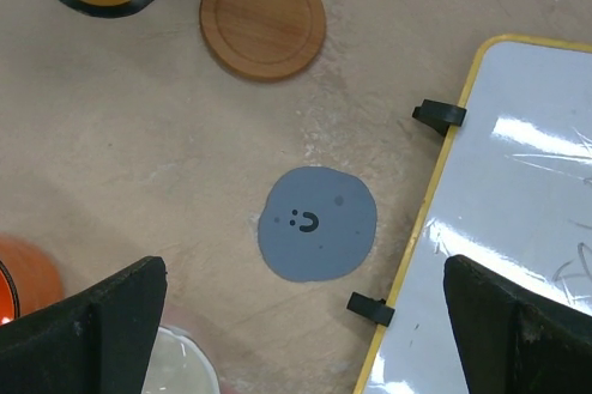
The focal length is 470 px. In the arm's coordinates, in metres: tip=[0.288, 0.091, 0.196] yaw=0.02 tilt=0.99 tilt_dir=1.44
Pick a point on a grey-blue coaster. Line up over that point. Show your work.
Grey-blue coaster: at (316, 229)
Going straight down, the gripper lands at: (250, 257)
Error right in the picture ≈ 0.047 m
Error up in the picture ≈ 0.019 m
Picture right, in the arm's axes = (cos(yaw), sin(yaw)) = (cos(0.02), sin(0.02)) = (1.000, 0.020)
Picture up, in the arm's axes = (-sin(yaw), cos(yaw)) = (-0.020, 1.000)
Move = error right * picture right + error up * picture up = 0.047 * (1.000, 0.020) + 0.019 * (-0.020, 1.000) = (0.047, 0.020) m
Goal = tip + move = (0.288, 0.091) + (0.047, 0.020) = (0.335, 0.111) m
Length of the move = sqrt(0.047^2 + 0.020^2) = 0.051 m
Lined up already (within 0.02 m)? 0.051 >= 0.02, so no
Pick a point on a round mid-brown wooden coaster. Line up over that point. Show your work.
Round mid-brown wooden coaster: at (264, 17)
Going straight down, the gripper lands at: (250, 257)
Error right in the picture ≈ 0.007 m
Error up in the picture ≈ 0.171 m
Picture right, in the arm's axes = (cos(yaw), sin(yaw)) = (cos(0.02), sin(0.02)) = (1.000, 0.020)
Picture up, in the arm's axes = (-sin(yaw), cos(yaw)) = (-0.020, 1.000)
Move = error right * picture right + error up * picture up = 0.007 * (1.000, 0.020) + 0.171 * (-0.020, 1.000) = (0.004, 0.171) m
Goal = tip + move = (0.288, 0.091) + (0.004, 0.171) = (0.292, 0.262) m
Length of the move = sqrt(0.004^2 + 0.171^2) = 0.171 m
Lined up already (within 0.02 m)? 0.171 >= 0.02, so no
